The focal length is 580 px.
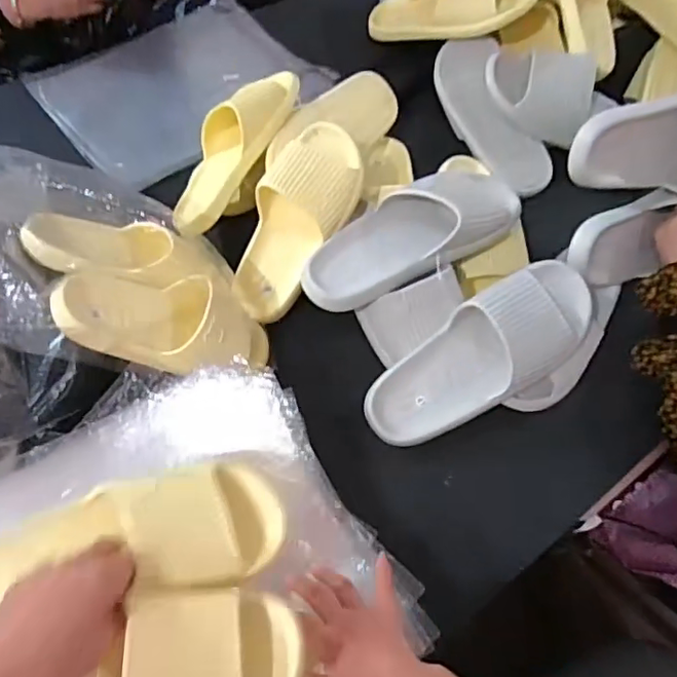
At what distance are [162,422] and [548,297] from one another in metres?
0.422

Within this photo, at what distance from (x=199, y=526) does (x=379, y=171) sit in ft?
2.016

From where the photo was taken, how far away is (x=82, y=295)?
549 mm

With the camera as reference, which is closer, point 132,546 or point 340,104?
point 132,546

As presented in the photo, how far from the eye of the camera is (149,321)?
23.26 inches

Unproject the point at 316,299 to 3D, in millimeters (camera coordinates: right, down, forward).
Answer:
(-27, -43, 663)

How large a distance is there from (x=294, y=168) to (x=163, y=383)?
0.987ft

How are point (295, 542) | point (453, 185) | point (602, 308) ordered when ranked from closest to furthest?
point (295, 542) < point (453, 185) < point (602, 308)

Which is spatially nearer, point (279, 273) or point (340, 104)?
point (279, 273)

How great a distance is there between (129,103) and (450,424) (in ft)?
2.319

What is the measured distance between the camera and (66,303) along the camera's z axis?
536 millimetres

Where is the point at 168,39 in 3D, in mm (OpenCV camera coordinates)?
(-297, -515, 1016)

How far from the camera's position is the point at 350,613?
47.0cm

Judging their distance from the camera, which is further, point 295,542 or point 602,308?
point 602,308

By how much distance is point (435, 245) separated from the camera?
26.76 inches

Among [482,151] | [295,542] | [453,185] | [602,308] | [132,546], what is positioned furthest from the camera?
[482,151]

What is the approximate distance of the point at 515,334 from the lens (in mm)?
634

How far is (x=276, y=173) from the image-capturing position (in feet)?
2.270

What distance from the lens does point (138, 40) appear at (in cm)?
102.2

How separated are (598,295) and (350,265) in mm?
333

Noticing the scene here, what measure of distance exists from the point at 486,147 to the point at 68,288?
62.5 cm

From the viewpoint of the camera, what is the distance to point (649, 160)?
74.6 cm

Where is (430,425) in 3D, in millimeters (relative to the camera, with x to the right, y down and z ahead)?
(98, 96, 642)
